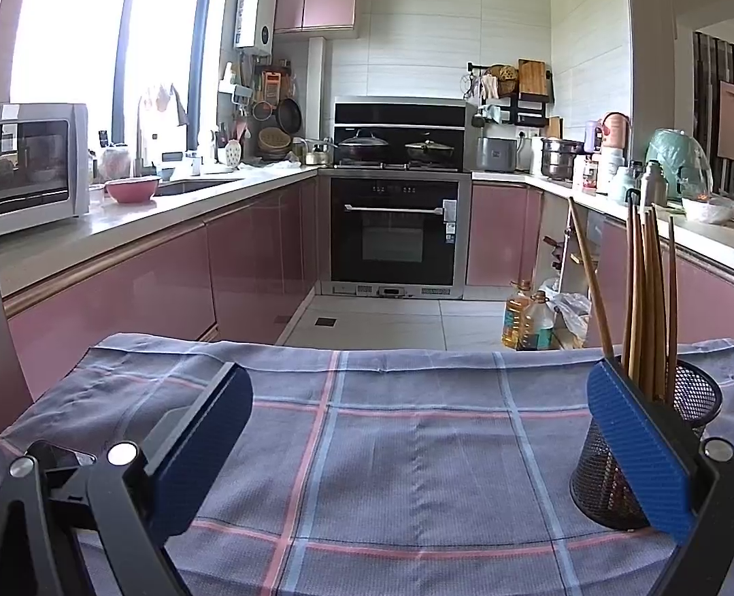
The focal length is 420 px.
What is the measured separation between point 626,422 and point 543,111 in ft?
9.998

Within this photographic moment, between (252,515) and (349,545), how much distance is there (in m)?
0.068

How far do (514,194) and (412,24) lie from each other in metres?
1.450

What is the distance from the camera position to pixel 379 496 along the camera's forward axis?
0.895 ft

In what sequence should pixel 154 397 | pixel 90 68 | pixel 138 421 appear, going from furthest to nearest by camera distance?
pixel 90 68 → pixel 154 397 → pixel 138 421

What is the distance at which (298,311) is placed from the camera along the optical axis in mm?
2258

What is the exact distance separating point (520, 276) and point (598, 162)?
38.02 inches

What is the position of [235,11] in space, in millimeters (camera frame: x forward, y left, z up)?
(2034, 873, 1694)

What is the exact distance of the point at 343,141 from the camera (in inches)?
101.99

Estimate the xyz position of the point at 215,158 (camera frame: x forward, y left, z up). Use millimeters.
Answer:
(2202, 885, 766)

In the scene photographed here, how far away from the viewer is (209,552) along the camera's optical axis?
213 mm

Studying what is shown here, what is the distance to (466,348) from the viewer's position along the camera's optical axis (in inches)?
79.32

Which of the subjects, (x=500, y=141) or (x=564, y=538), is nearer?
(x=564, y=538)

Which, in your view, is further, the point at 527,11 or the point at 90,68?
the point at 527,11

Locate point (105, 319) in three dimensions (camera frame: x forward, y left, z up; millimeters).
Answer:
(694, 507, -56)

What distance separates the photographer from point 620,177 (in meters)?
1.319

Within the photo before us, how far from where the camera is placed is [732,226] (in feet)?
2.674

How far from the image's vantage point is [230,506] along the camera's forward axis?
25.4cm

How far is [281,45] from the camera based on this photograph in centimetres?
258.8

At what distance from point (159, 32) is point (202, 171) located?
0.788 m

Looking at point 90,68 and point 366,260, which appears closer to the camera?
point 90,68

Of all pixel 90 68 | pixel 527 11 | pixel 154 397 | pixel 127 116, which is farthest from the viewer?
pixel 527 11

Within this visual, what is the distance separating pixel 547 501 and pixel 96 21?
1943mm
